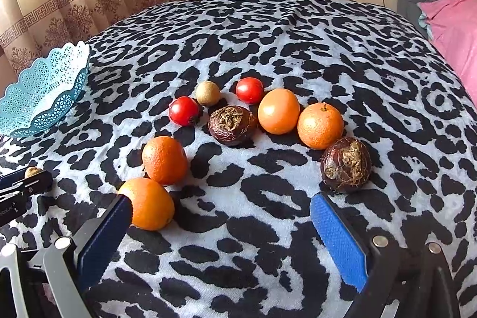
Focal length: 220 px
**relative to the orange located at (153, 205), is the dark fruit located at (346, 164) left or right in the picture?**
right

**How must the cloth located at (240, 281) translate in the camera frame (left/right, up/down, forward/back) to arrive where the dark fruit located at (346, 164) is? In centimetres, please.**
7.8 right, 7.0 up and 2.3 forward

**Relative to the orange located at (153, 205), is the small tan fruit located at (207, 94) closer to or farther from the camera?**
farther

**With the gripper fingers opening to 5 centimeters, is the small tan fruit located at (207, 94) narrow enough to fit between them? (yes/no)**
Yes.

**To place the small tan fruit located at (207, 94) at the dark fruit located at (346, 164), which direction across the image would it travel, left or right?**
right

